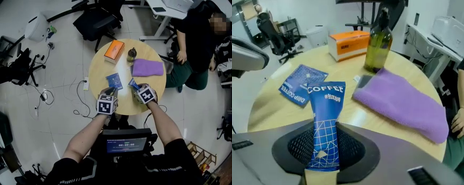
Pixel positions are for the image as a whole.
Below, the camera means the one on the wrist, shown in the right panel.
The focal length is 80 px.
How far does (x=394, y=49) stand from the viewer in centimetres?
183.2

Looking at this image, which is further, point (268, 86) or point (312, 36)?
point (312, 36)

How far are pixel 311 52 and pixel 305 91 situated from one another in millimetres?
243

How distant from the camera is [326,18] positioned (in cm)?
166.3

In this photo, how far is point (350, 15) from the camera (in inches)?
57.79

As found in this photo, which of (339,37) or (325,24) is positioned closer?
(339,37)

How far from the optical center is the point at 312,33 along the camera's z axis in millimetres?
1493

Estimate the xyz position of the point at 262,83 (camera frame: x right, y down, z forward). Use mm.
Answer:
(-1900, -130, 1136)

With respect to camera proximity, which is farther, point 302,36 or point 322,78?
point 302,36

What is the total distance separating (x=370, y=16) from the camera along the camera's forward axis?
1.324m

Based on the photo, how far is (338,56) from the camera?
26.3 centimetres

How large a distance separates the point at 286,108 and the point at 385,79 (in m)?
0.278

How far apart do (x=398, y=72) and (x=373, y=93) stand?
0.150 metres

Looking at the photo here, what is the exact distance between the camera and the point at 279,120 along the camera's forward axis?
146 millimetres

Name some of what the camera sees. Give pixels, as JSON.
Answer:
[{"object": "blue coffee stick packet", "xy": [325, 123]}]

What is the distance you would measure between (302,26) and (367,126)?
3.427m

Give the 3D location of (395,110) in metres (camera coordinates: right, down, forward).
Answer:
(0.103, 0.041, 0.174)

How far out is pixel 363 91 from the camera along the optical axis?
19.3 cm
